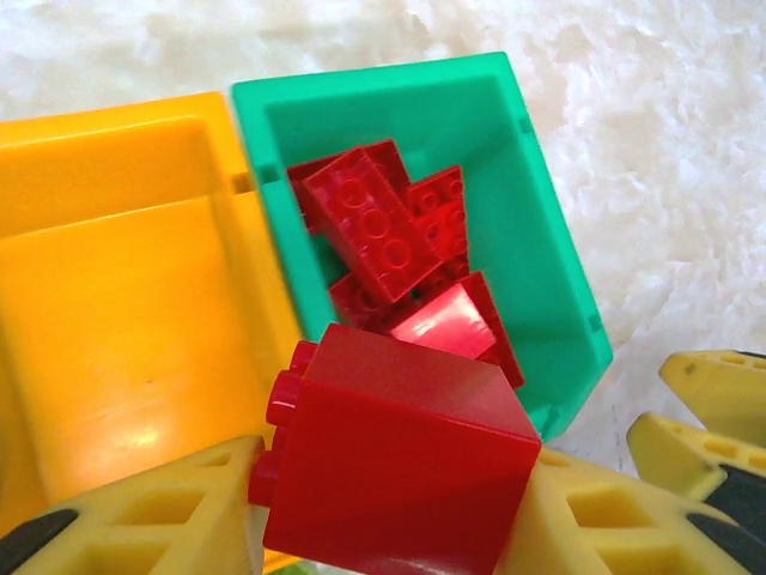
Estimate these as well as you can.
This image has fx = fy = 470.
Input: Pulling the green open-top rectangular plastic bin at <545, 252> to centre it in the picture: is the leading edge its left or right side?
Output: Left
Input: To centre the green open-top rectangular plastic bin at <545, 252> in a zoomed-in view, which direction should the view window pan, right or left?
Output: Right
